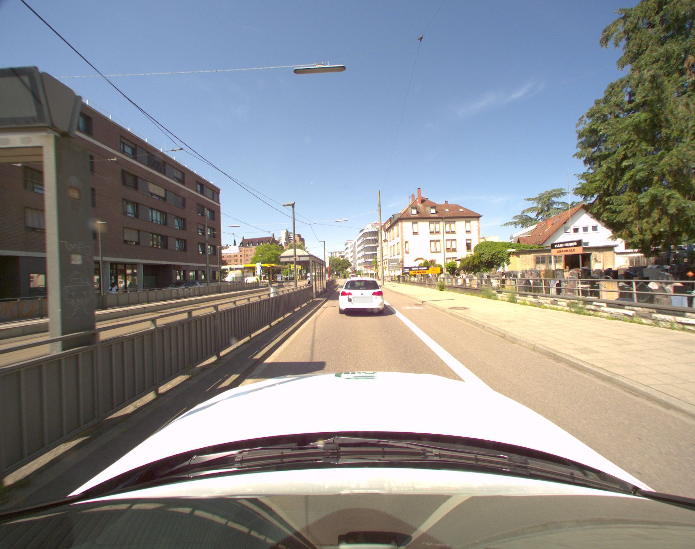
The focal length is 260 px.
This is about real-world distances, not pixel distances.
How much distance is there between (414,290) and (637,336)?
1573cm

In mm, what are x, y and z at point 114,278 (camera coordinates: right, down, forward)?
(-25134, 531, 27491)

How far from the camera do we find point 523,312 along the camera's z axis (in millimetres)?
8405

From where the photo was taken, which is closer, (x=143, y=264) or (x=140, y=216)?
(x=140, y=216)

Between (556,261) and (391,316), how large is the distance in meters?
28.5

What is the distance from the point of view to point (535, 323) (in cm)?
694

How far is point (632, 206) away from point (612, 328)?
493 cm

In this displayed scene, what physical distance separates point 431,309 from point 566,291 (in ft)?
16.9

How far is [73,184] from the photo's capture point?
92.6 inches

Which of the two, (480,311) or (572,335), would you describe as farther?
(480,311)

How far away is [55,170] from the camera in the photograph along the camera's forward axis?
7.56 feet

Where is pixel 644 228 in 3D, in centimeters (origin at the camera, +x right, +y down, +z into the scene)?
(894, -134, 797)

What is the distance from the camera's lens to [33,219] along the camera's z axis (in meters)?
19.1

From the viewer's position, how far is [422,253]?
155 ft

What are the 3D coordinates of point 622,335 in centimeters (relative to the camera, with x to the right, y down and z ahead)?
(545, 125, 524)

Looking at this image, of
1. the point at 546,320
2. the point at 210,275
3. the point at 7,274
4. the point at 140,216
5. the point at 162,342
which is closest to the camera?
the point at 162,342

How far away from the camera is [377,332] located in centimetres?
681

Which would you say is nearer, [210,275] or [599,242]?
[599,242]

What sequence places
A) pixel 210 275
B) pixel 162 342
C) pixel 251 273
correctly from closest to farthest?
pixel 162 342 → pixel 210 275 → pixel 251 273

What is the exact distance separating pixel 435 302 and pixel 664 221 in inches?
305

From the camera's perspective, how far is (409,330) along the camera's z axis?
7065 millimetres

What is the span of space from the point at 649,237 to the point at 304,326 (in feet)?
36.8

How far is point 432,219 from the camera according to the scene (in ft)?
157
